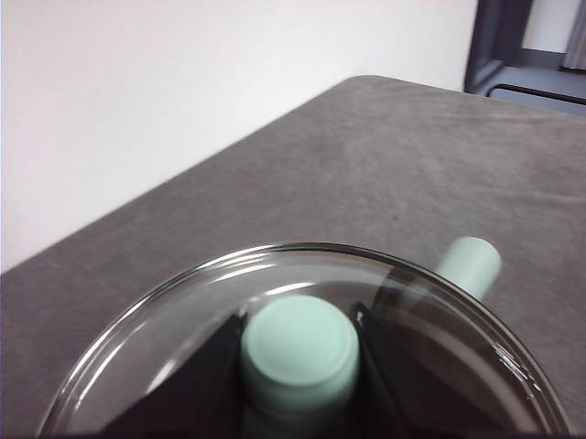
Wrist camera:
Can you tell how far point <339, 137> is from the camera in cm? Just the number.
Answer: 62
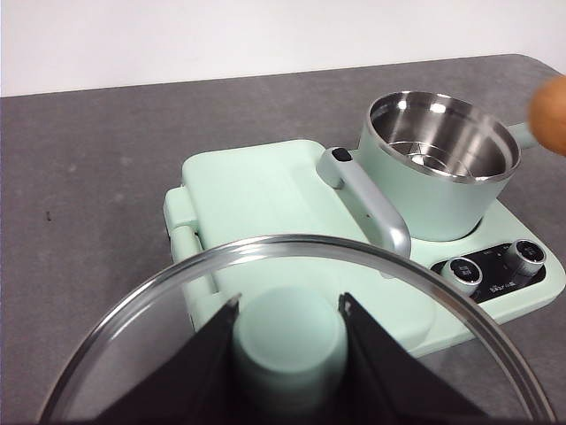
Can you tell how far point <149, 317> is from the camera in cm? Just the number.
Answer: 16
